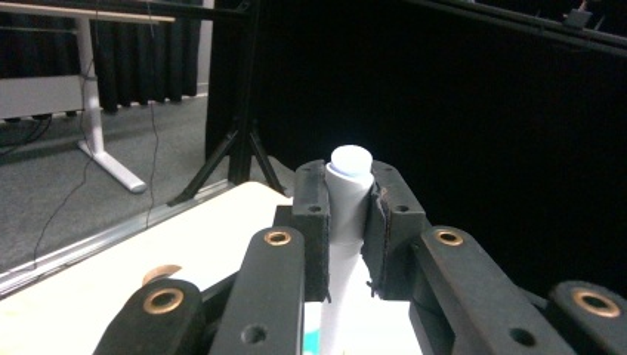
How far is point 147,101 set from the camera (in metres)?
2.116

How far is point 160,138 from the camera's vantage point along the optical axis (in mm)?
1824

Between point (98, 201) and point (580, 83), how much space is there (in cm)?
165.6

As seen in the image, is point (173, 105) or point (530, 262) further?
point (173, 105)

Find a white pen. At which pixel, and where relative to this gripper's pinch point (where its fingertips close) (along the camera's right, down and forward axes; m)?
(348,200), offset (0.000, 0.000, -0.018)

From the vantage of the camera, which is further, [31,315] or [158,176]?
[158,176]

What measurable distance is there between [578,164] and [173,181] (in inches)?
59.71

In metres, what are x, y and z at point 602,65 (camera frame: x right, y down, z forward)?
(0.695, -0.266, 0.761)

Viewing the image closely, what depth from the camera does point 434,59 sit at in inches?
37.46

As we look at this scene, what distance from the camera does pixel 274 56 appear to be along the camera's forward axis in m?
1.261

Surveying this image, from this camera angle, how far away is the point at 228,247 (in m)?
0.420

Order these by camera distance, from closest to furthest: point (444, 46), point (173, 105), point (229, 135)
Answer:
point (444, 46)
point (229, 135)
point (173, 105)

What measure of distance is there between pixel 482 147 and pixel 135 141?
5.462 ft

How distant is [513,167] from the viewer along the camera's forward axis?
35.97 inches

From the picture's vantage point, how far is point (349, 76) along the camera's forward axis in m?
1.110

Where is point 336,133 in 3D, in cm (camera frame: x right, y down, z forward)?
(9.2, -16.1, 119.9)

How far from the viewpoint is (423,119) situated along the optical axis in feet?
3.317

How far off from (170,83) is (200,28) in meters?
0.426
